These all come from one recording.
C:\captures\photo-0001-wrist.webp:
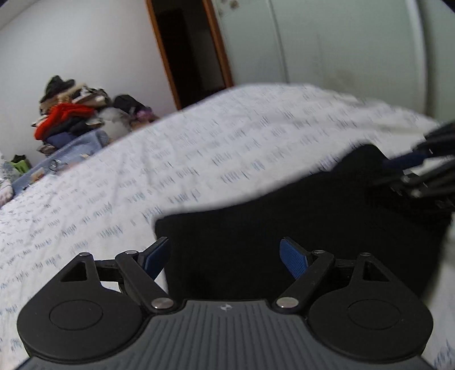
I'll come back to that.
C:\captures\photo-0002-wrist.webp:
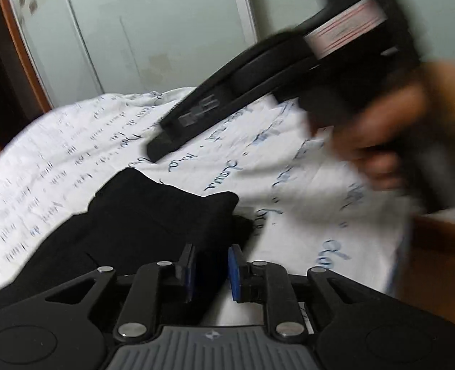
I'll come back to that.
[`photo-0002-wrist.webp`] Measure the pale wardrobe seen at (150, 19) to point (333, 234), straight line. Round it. 83 cm
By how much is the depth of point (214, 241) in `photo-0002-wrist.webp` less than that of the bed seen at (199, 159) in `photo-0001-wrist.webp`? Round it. 21 cm
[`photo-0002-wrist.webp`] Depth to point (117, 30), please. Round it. 80 cm
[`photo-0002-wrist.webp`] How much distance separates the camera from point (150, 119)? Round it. 44 cm
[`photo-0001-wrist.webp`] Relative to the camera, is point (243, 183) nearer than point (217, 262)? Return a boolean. false
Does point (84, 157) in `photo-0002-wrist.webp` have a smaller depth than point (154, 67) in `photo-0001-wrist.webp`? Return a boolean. true
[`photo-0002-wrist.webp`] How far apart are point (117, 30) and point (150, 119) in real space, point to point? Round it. 62 cm
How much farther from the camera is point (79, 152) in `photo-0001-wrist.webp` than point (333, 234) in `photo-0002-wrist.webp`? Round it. 81 cm
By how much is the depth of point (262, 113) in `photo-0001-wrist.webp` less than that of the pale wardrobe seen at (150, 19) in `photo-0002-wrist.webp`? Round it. 22 cm
